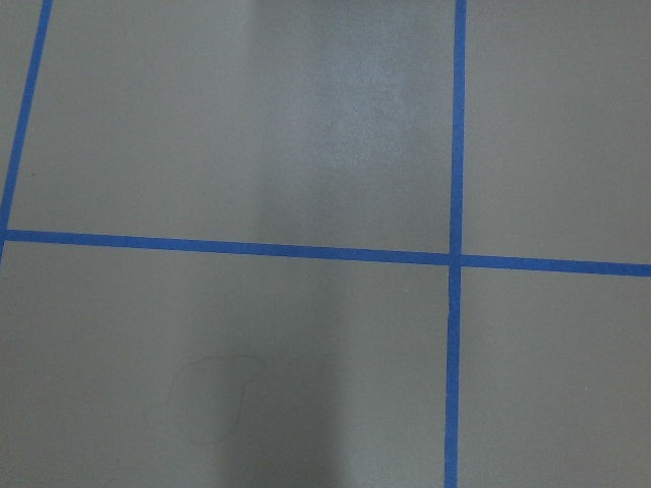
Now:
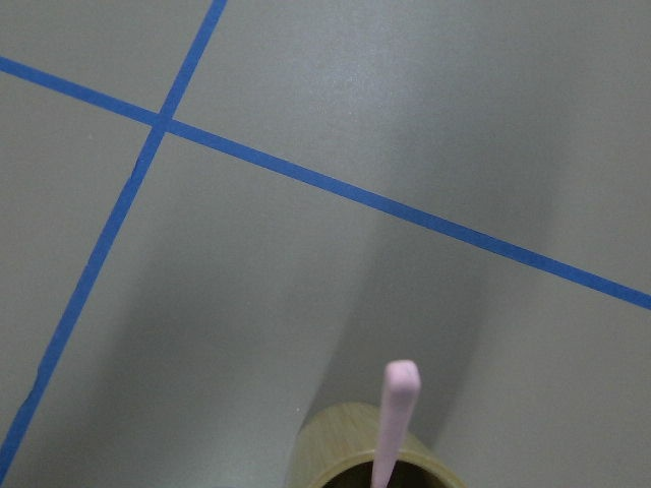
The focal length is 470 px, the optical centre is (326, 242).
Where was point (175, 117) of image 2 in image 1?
[463, 252]
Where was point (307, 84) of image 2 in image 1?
[558, 189]
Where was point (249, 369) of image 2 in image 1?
[610, 443]
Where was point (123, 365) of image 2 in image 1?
[509, 470]
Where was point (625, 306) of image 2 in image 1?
out of view
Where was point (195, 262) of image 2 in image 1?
[531, 368]
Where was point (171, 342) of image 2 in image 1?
[539, 440]
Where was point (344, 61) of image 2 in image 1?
[579, 159]
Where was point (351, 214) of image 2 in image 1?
[639, 288]
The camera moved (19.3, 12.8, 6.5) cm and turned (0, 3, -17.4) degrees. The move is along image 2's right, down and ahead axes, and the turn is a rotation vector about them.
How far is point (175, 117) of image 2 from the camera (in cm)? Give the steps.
In image 1: (463, 252)
Lens distortion: small
Corrected for the turn = (463, 252) rotated by (0, -3, 17.4) degrees = (428, 288)
Parallax in x = 428 - 175 = 253 px
Pixels from centre = 428 - 326 = 102 px
Depth = (focal length * move right - pixels from centre * move ahead) / parallax = (470 * 19.3 - 102 * 6.5) / 253 = (9071 - 663) / 253 = 8408 / 253 = 33.2 cm
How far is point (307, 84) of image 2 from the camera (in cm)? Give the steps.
In image 1: (558, 189)
Lens distortion: small
Corrected for the turn = (558, 189) rotated by (0, -3, 17.4) degrees = (534, 257)
Parallax in x = 534 - 307 = 227 px
Pixels from centre = 534 - 326 = 208 px
Depth = (focal length * move right - pixels from centre * move ahead) / parallax = (470 * 19.3 - 208 * 6.5) / 227 = (9071 - 1352) / 227 = 7719 / 227 = 34.0 cm
